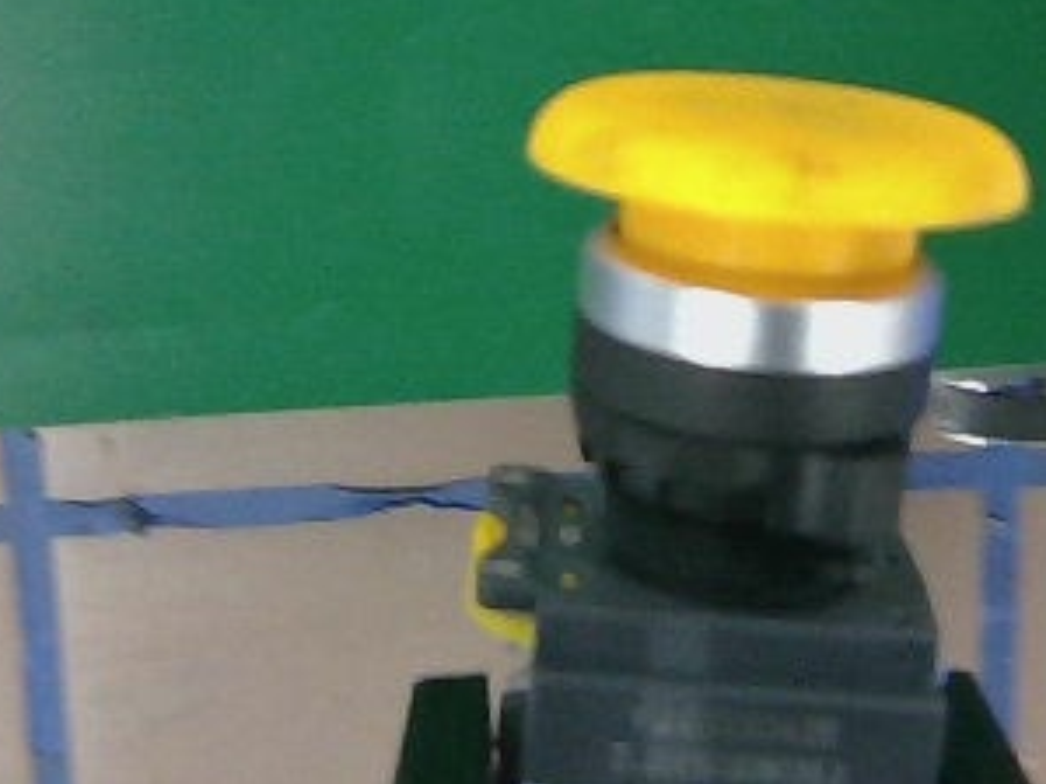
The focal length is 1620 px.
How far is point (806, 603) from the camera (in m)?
0.14
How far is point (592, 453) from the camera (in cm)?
14.4
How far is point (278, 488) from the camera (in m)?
0.39
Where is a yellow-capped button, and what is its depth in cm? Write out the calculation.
Pixel: (753, 183)
Endpoints: (538, 167), (1022, 207)
Span in the image = sqrt((1022 - 538)^2 + (207 - 167)^2) = 486 px
True span ≈ 4.3 cm
Depth = focal length * true span / span in the image = 1620 * 4.3 / 486 = 14.3 cm
